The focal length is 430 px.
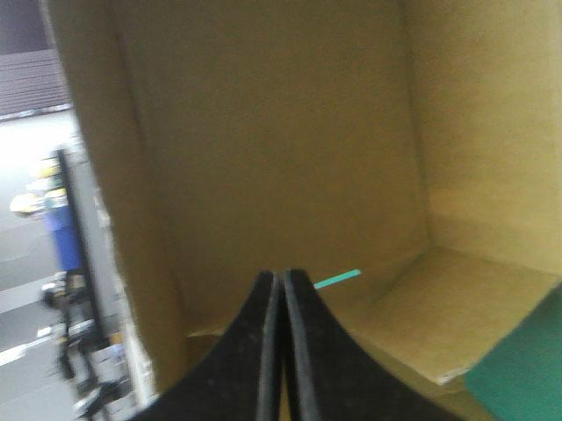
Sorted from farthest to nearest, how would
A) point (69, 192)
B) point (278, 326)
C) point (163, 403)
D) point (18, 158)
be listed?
point (18, 158)
point (69, 192)
point (278, 326)
point (163, 403)

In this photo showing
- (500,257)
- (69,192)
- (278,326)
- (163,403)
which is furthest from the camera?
(69,192)

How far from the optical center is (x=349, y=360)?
0.075 metres

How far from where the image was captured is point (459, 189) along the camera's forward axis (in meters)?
0.271

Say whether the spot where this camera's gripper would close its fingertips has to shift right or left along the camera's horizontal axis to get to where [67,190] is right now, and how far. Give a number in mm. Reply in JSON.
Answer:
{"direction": "left", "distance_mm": 680}

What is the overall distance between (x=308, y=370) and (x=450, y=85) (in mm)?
228

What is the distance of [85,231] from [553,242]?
4.791 feet

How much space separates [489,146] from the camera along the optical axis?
0.245m

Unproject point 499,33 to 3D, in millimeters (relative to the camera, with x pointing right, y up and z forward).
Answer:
(112, 79, 222)

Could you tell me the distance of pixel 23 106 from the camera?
3.898m

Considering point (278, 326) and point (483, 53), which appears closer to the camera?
point (278, 326)

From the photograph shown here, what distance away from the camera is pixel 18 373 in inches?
128.60

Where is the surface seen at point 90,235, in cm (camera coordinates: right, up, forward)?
(-62.6, -15.7, 146.7)

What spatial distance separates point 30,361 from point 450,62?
3.904m

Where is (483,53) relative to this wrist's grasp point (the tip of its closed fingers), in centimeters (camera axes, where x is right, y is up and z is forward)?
(10.8, 10.4, 11.3)

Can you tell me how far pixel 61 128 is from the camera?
12.698 ft

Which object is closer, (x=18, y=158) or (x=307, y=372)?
(x=307, y=372)

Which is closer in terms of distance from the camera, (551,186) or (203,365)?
(203,365)

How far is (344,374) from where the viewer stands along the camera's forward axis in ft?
0.231

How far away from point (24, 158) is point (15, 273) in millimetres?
954

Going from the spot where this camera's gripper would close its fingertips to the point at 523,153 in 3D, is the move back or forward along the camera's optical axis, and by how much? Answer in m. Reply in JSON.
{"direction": "forward", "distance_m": 0.108}

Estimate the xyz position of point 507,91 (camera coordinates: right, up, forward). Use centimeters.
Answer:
(11.8, 5.0, 22.6)

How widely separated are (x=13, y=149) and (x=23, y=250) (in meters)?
0.848

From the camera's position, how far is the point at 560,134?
208 mm

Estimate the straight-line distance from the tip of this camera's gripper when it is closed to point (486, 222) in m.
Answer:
0.186

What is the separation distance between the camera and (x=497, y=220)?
25.3cm

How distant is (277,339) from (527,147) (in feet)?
0.627
